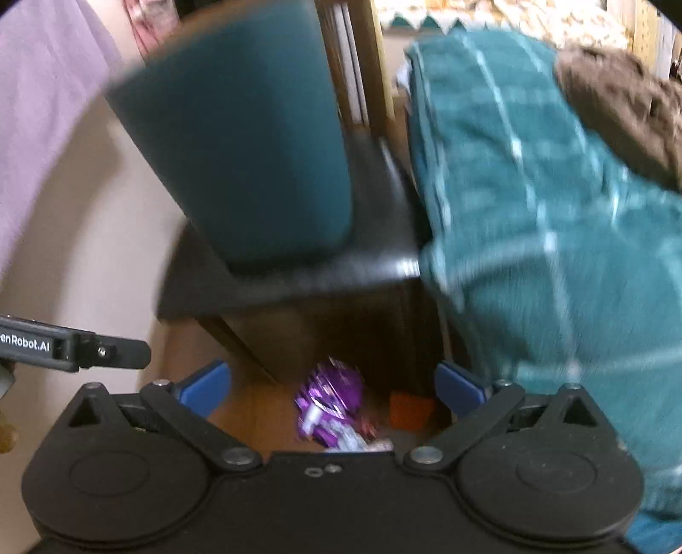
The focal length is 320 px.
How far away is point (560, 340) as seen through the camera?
19.5cm

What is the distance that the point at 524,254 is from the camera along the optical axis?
0.221 meters

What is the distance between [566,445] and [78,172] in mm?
970

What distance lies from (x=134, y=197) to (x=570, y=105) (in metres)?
1.103

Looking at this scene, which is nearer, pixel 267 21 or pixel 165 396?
pixel 165 396

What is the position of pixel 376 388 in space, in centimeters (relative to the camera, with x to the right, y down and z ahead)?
(9.8, 24.1, 75.7)

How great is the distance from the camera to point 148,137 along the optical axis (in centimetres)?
23.3

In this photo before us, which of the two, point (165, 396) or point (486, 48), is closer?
point (165, 396)

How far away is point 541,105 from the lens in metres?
0.298

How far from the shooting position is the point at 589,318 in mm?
176

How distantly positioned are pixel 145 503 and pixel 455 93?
49.1cm

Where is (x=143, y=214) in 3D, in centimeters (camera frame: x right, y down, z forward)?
(-62.8, -24.9, 87.4)

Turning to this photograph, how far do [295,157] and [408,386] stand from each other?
623mm

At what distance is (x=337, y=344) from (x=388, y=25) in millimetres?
1364

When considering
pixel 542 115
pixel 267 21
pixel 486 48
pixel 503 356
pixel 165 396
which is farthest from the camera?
pixel 486 48

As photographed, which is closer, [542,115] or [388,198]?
[542,115]

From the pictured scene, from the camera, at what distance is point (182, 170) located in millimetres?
272

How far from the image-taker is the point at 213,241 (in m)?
0.375

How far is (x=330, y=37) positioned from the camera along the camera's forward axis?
17.97 inches

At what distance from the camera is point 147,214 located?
896 millimetres

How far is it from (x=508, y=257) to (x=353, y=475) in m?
0.233

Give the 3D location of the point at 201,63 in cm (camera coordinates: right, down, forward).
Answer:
(-10.4, -17.6, 18.2)

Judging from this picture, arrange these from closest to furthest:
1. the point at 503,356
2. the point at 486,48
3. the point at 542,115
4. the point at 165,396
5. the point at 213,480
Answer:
the point at 213,480, the point at 165,396, the point at 503,356, the point at 542,115, the point at 486,48
